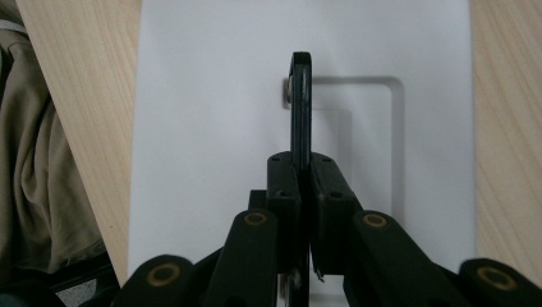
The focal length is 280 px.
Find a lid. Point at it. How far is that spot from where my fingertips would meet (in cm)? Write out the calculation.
Where the fingertips would meet: pixel (292, 174), depth ~ 11.2 cm
Lid: pixel (211, 128), depth ~ 15.1 cm
Ahead = object depth - fingertip depth = 15.1 - 11.2 = 3.9 cm
Right of the fingertips ~ -4.1 cm
Down from the fingertips ~ -2.2 cm
Total distance = sqrt(ahead**2 + right**2 + down**2) = sqrt(3.9**2 + (-4.1)**2 + (-2.2)**2) = 6.1 cm
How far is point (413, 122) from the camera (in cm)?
14.5
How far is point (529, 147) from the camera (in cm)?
15.4
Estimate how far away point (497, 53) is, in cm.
15.8
